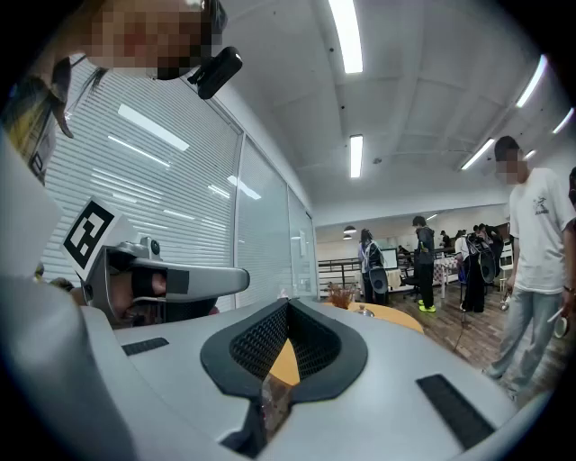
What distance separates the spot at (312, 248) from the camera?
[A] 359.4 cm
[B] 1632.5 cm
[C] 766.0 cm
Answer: [A]
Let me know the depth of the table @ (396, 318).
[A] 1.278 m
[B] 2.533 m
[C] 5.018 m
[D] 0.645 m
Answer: [D]
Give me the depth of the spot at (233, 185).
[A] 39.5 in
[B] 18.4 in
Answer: [A]
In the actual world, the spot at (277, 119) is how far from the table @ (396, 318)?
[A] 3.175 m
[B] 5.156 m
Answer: [A]
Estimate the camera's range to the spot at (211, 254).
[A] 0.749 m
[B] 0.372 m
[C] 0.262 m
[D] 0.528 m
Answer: [A]
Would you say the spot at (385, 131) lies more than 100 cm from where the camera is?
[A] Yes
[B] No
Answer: [A]
